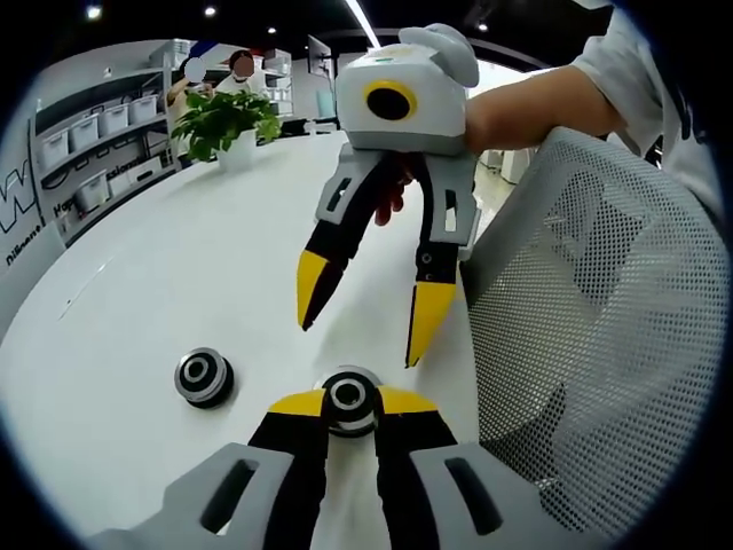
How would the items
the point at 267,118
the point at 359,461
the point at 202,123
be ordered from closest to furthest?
the point at 359,461, the point at 202,123, the point at 267,118

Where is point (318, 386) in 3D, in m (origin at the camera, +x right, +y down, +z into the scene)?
(-0.025, 0.063, 0.131)

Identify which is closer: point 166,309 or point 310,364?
point 310,364

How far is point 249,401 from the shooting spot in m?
0.132

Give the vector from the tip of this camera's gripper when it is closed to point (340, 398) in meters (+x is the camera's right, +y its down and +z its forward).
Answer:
(-0.015, 0.007, 0.008)

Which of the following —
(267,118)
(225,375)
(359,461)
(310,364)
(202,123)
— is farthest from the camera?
(267,118)

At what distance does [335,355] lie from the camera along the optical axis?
6.46 inches

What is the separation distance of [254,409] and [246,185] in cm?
52.4

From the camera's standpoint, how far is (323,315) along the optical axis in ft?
0.634

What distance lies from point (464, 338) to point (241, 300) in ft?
0.641

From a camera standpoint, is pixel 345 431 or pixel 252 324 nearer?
pixel 345 431

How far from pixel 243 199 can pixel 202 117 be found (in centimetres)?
39.6

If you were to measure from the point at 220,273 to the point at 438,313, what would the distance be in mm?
227

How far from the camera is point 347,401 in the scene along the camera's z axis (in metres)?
0.123

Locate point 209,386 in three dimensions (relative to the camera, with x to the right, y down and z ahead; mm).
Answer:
(-95, 67, 119)

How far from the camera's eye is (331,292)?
0.164 metres

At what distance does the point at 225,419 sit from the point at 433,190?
0.629 feet

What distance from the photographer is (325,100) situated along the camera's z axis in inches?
62.65

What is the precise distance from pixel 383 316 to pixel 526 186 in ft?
0.615

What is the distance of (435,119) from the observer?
0.093m

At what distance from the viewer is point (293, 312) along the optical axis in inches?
7.70

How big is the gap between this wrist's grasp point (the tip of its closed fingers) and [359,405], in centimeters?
1.1

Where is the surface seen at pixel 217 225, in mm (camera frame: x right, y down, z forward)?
(-232, -87, 334)

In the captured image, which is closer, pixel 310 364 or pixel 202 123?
pixel 310 364

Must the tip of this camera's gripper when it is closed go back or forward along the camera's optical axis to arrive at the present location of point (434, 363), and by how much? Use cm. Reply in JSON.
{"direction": "forward", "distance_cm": 4.2}

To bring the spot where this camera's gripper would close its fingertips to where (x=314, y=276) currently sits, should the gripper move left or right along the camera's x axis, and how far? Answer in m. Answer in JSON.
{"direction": "left", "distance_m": 0.033}

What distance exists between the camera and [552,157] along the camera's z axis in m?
0.150
